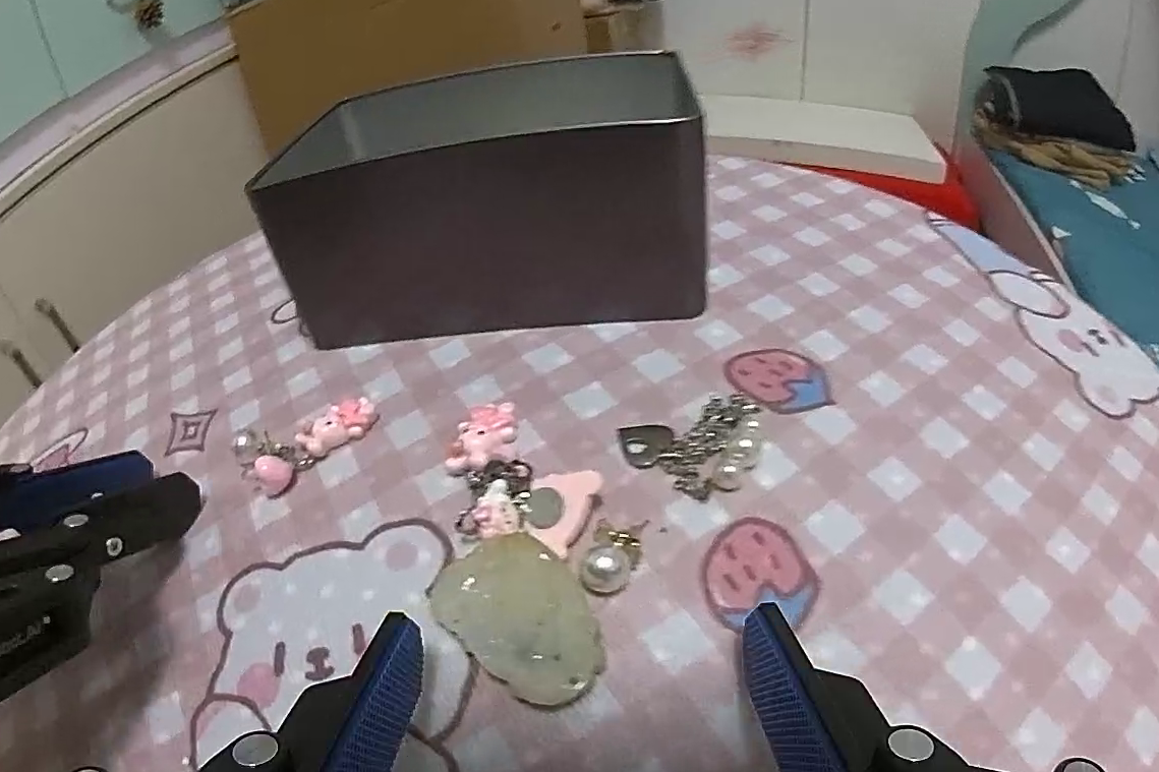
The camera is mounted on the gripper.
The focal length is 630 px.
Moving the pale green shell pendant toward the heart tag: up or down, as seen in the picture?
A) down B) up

B)

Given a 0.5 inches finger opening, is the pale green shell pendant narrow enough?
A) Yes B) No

B)

